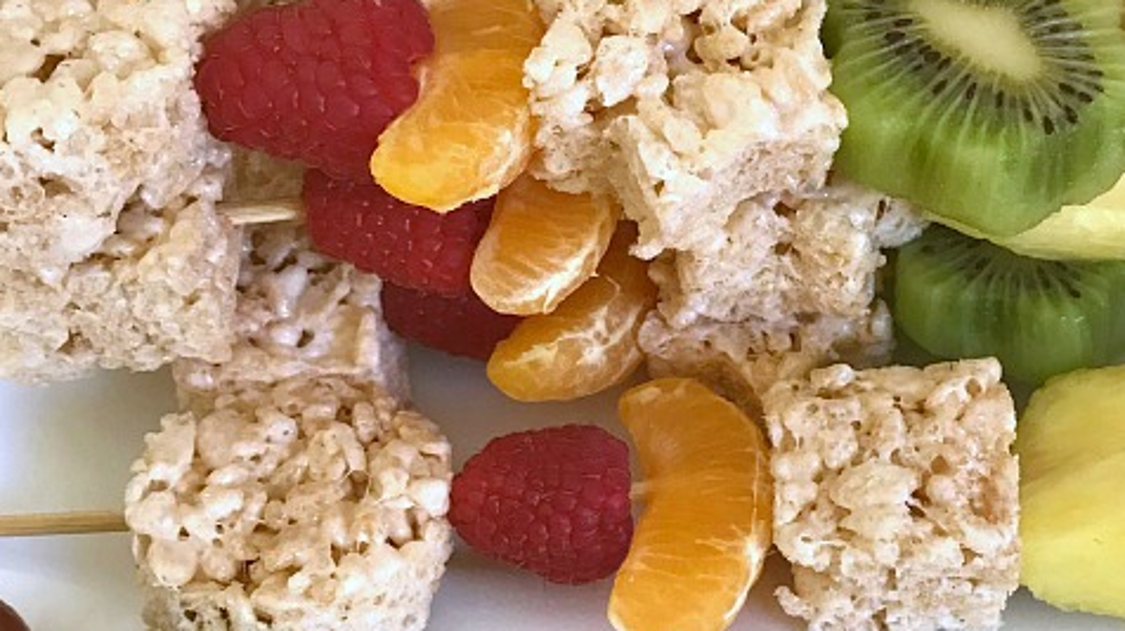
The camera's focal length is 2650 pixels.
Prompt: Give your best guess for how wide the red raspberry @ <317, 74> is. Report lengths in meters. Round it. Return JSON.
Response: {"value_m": 0.02}

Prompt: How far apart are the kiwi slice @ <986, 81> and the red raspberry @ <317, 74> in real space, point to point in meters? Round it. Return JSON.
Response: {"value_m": 0.08}

